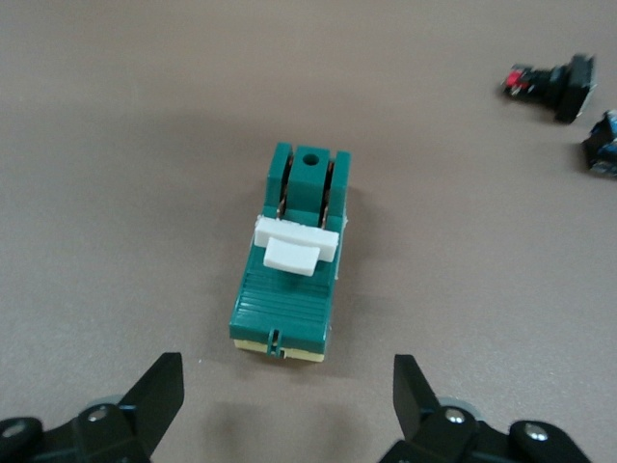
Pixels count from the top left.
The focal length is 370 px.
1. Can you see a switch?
Yes
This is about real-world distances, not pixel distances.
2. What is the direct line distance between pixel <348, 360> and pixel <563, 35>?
About 42.7 cm
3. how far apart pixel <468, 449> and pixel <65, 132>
About 30.7 cm
